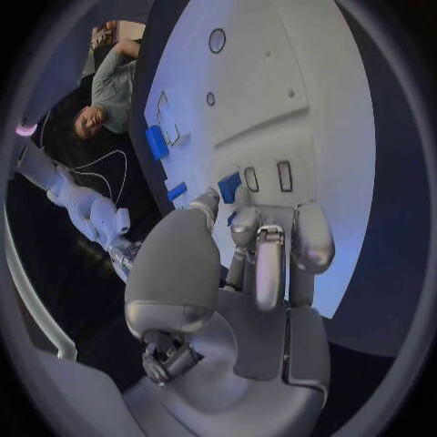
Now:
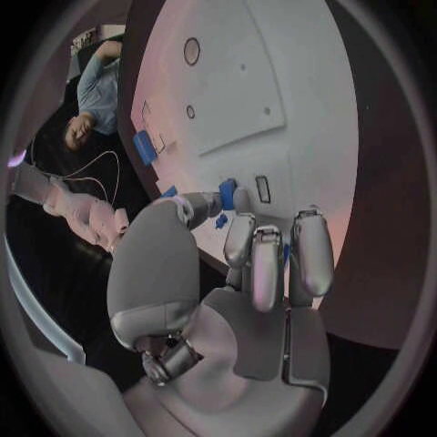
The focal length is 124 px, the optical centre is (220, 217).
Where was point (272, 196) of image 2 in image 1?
[294, 183]
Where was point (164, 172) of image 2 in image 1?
[174, 169]
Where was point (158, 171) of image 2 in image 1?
[168, 168]
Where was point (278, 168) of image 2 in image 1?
[301, 152]
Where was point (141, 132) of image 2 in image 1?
[154, 127]
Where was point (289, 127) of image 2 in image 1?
[311, 111]
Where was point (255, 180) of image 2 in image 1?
[276, 166]
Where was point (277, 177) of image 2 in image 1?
[300, 163]
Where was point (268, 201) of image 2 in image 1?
[289, 190]
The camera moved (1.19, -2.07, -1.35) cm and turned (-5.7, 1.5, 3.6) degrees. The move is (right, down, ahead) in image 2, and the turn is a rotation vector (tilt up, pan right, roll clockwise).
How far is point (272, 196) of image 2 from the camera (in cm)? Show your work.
In image 1: (294, 183)
Lens distortion: too large to triangulate
Estimated depth ≈ 10.7 cm
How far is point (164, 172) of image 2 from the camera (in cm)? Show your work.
In image 1: (174, 169)
Lens distortion: too large to triangulate
Estimated depth ≈ 25.2 cm
